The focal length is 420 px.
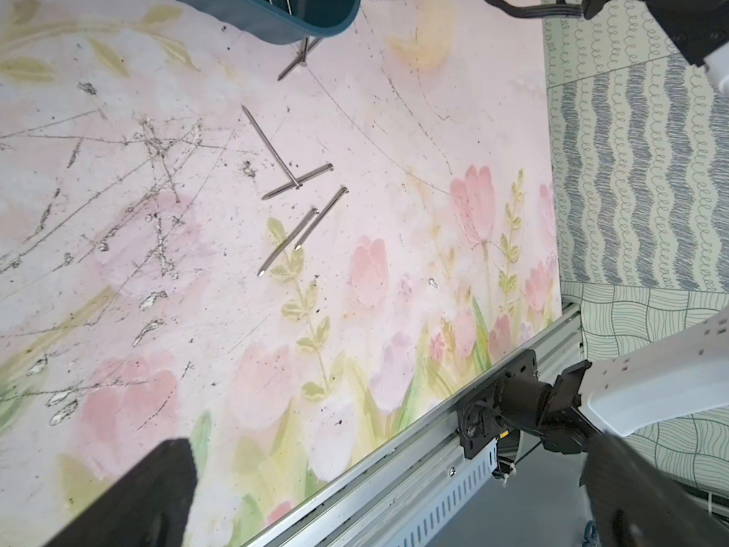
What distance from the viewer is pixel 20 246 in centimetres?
24.3

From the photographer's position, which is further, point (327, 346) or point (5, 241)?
point (327, 346)

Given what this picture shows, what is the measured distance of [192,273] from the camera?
12.04 inches

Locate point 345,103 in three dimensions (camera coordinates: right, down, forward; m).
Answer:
(-0.018, -0.153, 0.387)

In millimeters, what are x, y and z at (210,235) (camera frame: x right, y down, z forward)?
(-112, -28, 312)

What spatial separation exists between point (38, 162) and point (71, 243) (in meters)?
0.046

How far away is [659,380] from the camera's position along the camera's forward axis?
1.203 ft

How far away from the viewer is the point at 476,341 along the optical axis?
0.555 m

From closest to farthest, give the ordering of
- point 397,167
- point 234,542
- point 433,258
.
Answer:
point 234,542, point 397,167, point 433,258

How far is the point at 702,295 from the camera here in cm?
64.6

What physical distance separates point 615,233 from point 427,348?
1.528 feet

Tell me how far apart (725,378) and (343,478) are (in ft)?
1.089

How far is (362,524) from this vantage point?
43.2 cm

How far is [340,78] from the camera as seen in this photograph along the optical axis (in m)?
0.381

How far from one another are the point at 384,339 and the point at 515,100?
411 millimetres

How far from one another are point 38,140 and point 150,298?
0.107 metres

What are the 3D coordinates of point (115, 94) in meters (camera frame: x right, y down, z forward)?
(-0.157, -0.107, 0.264)

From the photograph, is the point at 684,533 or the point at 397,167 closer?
the point at 684,533

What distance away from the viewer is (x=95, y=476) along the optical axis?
27.8 centimetres

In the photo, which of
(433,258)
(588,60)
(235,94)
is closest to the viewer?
(235,94)

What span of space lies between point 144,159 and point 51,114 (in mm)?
52

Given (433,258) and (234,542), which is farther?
(433,258)

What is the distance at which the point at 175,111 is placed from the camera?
288mm
